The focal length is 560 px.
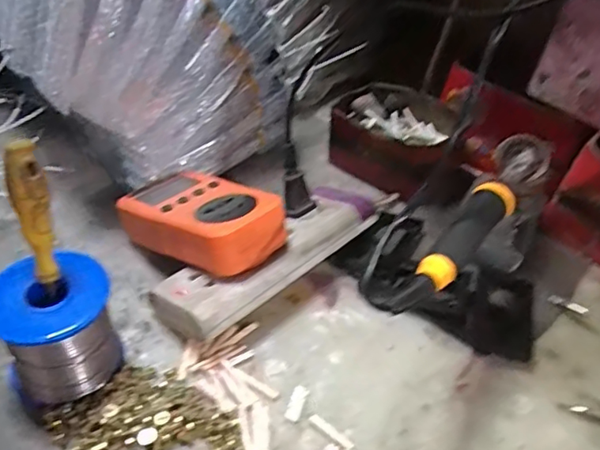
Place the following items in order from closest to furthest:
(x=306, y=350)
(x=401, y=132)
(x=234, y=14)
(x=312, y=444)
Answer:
(x=312, y=444) < (x=306, y=350) < (x=234, y=14) < (x=401, y=132)

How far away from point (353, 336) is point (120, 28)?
0.864 feet

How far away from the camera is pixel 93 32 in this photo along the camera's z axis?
1.215 feet

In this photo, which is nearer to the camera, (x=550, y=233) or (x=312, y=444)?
(x=312, y=444)

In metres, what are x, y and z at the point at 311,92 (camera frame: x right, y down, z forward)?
(0.013, -0.142, 0.594)

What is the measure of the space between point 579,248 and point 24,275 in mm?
407

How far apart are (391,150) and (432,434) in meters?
0.243

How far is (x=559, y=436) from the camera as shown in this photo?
0.330 metres

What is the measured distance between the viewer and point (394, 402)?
13.33 inches

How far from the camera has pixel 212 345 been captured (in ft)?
1.155

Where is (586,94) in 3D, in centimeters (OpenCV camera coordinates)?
(21.9, -10.0, 42.7)

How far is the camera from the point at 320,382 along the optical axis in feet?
1.132

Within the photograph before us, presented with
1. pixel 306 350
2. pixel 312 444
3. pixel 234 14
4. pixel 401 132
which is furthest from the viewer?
pixel 401 132

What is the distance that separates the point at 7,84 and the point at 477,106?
38.3 centimetres

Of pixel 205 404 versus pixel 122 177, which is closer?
pixel 205 404

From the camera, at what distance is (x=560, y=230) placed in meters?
0.460

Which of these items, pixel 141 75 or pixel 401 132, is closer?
pixel 141 75

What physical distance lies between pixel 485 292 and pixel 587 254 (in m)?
0.110

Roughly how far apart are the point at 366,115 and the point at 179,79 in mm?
182

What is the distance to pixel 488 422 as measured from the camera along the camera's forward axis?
1.092 ft

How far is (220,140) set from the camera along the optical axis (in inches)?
18.34

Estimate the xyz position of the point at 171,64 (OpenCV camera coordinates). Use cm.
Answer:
(-9.4, -11.7, 40.4)

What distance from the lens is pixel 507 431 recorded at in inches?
12.97
